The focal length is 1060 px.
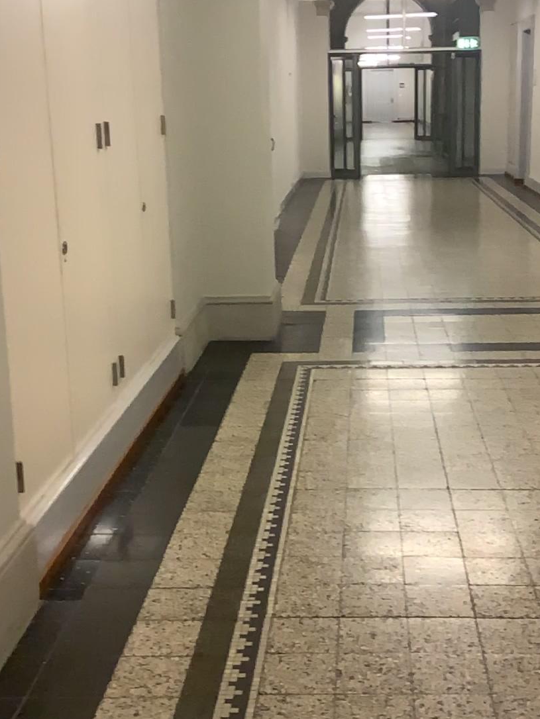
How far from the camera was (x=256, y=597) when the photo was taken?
3315 millimetres

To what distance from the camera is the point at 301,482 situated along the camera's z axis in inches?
167

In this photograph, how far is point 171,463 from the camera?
4534 mm

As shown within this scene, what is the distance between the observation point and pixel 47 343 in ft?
11.9

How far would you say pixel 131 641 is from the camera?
3071mm

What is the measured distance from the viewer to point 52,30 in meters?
3.61

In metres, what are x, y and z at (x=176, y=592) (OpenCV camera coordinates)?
(-0.29, 0.72, 3.36)

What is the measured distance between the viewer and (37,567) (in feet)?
11.0

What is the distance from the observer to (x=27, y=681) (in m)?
2.88

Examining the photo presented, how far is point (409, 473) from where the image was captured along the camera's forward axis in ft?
14.0

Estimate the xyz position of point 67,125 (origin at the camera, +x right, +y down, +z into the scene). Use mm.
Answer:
(-723, -837, 3780)

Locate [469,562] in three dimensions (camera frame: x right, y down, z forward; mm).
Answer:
(655, 665, 3471)
